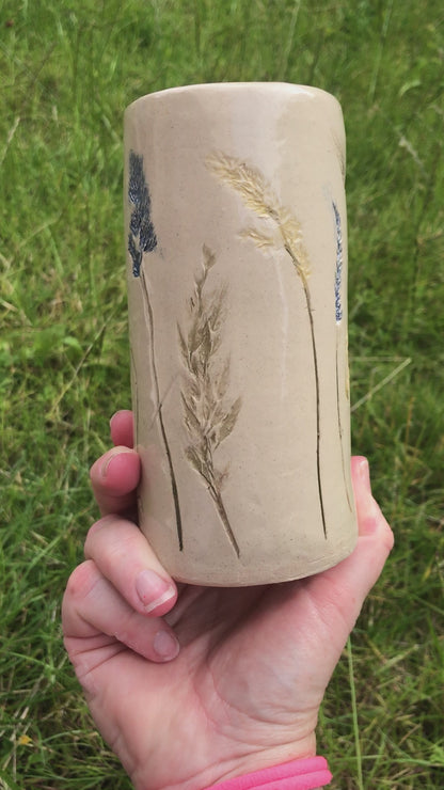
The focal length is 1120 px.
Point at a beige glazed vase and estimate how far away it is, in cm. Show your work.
Location: (240, 331)
Edges: (227, 83), (249, 583)
Span in pixels = √((249 − 227)² + (583 − 83)²) = 500 px
Physical span ≈ 15.3 cm
Distance from the camera = focal length × physical span / span in pixels = 1120 × 15.3 / 500 = 34.3 cm
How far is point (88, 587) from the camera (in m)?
0.384
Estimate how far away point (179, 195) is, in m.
0.336
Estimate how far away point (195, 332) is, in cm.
34.0
